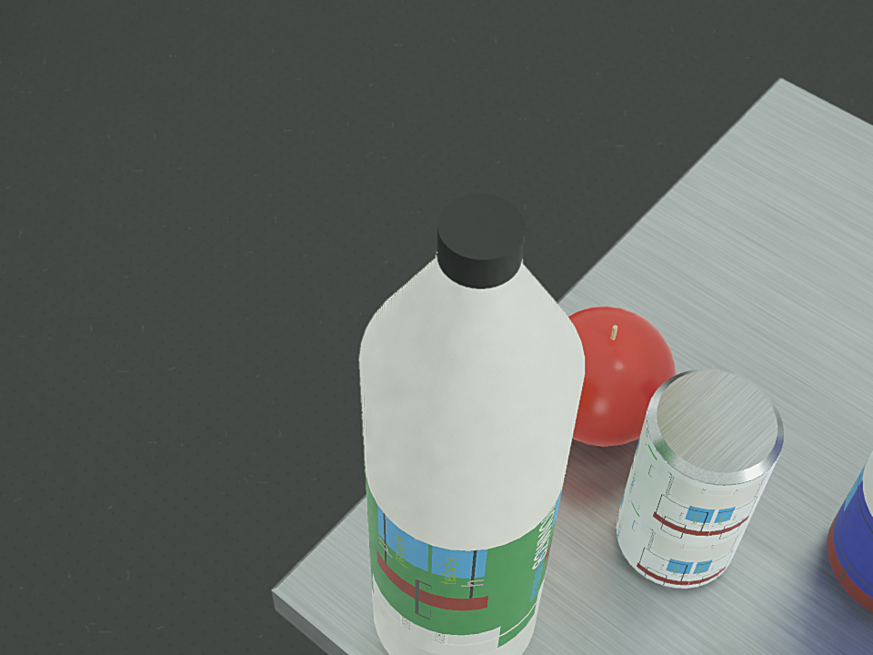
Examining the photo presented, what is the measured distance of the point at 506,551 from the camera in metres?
0.539

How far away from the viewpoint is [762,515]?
0.718 metres

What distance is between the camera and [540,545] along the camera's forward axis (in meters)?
0.562

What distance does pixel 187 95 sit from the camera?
2.175 m

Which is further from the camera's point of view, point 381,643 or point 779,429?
point 381,643

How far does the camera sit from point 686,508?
618 millimetres

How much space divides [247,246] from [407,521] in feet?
4.898

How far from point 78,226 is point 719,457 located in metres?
1.577

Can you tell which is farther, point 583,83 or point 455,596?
point 583,83

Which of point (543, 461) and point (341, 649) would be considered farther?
point (341, 649)

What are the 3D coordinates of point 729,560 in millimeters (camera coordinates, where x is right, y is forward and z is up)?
(159, 685, -126)

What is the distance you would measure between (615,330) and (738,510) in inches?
4.84

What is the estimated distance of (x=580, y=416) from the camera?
69.8cm

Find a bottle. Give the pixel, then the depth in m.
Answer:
[466,439], 0.466 m

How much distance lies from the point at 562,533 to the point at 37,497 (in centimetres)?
117.8

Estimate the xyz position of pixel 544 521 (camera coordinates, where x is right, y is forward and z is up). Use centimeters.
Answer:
(4.6, 54.3, -8.3)

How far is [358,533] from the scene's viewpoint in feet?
2.319

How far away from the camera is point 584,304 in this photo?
2.642ft
